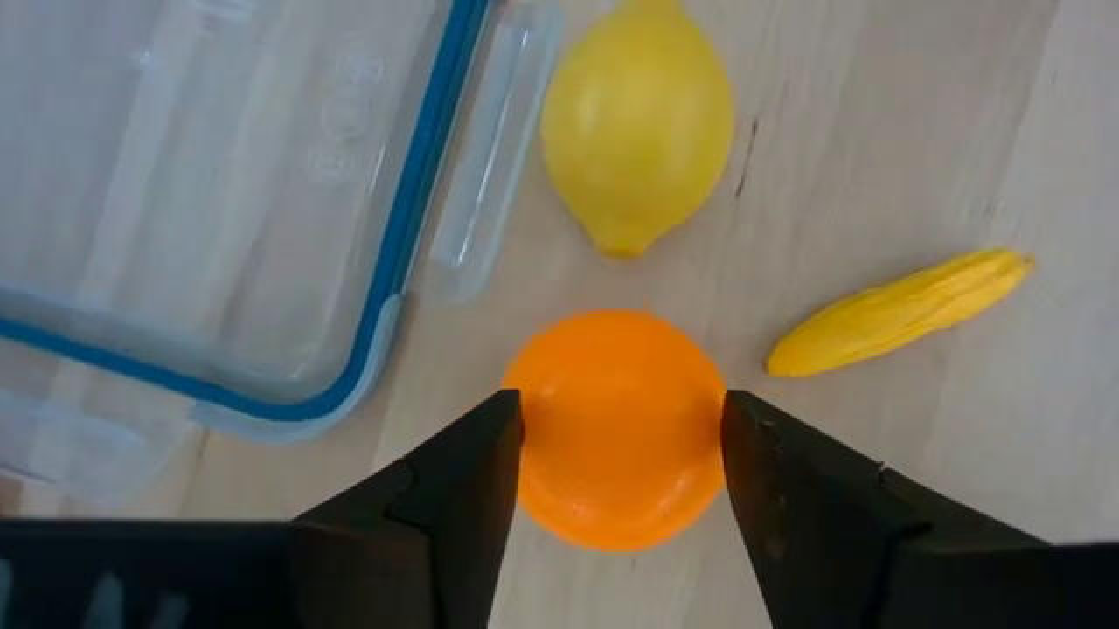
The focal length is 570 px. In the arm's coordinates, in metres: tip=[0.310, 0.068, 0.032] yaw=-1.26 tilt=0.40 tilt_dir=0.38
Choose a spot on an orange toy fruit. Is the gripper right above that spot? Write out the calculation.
Orange toy fruit: pixel (621, 428)
Spot straight below the gripper: (617, 418)
Offset right in the image ~ 0.000 m
Offset up in the image ~ -0.002 m
Image right, in the arm's axes = (cos(yaw), sin(yaw)) = (cos(-1.26), sin(-1.26)) = (0.306, -0.952)
Image up, in the arm's axes = (-sin(yaw), cos(yaw)) = (0.952, 0.306)
Move = offset right * image right + offset up * image up = 0.000 * (0.306, -0.952) + (-0.002) * (0.952, 0.306) = (-0.002, -0.001) m
Goal = tip + move = (0.310, 0.068) + (-0.002, -0.001) = (0.308, 0.067) m
Length of the move = sqrt((-0.002)**2 + (-0.001)**2) = 0.002 m
Lined up (within 0.02 m)? 0.002 < 0.02, so yes
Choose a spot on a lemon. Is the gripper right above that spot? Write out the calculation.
Lemon: pixel (635, 123)
Spot straight below the gripper: (617, 418)
Offset right in the image ~ 0.003 m
Offset up in the image ~ 0.057 m
Image right, in the arm's axes = (cos(yaw), sin(yaw)) = (cos(-1.26), sin(-1.26)) = (0.306, -0.952)
Image up, in the arm's axes = (-sin(yaw), cos(yaw)) = (0.952, 0.306)
Move = offset right * image right + offset up * image up = 0.003 * (0.306, -0.952) + 0.057 * (0.952, 0.306) = (0.055, 0.015) m
Goal = tip + move = (0.310, 0.068) + (0.055, 0.015) = (0.365, 0.083) m
Length of the move = sqrt(0.055**2 + 0.015**2) = 0.057 m
Lined up (within 0.02 m)? 0.057 >= 0.02, so no
